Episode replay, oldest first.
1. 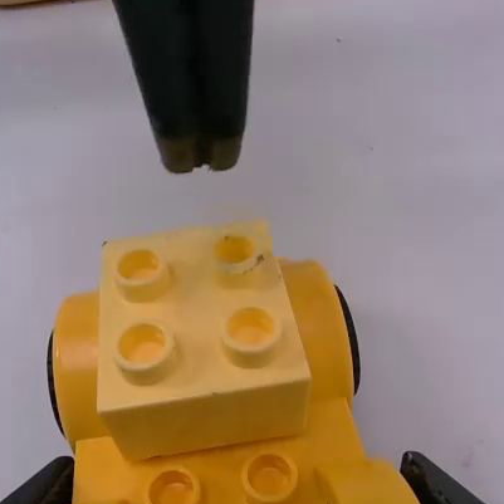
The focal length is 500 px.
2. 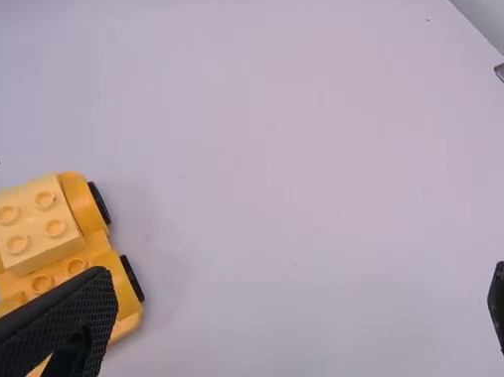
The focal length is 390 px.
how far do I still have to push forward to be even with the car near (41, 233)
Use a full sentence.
The forward offset of the car near (41, 233) from the gripper's fingertips along the approach axis is 0.074 m.
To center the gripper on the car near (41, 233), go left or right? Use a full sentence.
To bring the tool in line with the car near (41, 233), nudge it left.
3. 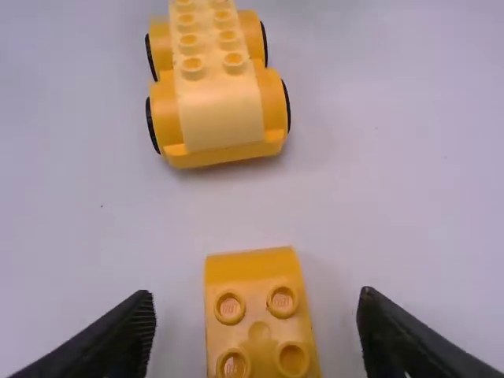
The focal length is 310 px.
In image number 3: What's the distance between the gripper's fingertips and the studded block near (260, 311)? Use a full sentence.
The distance separating the studded block near (260, 311) from the fingertips is 0.005 m.
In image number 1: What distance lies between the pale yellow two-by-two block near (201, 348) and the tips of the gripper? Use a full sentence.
The gap from the gripper tips to the pale yellow two-by-two block near (201, 348) is around 0.032 m.
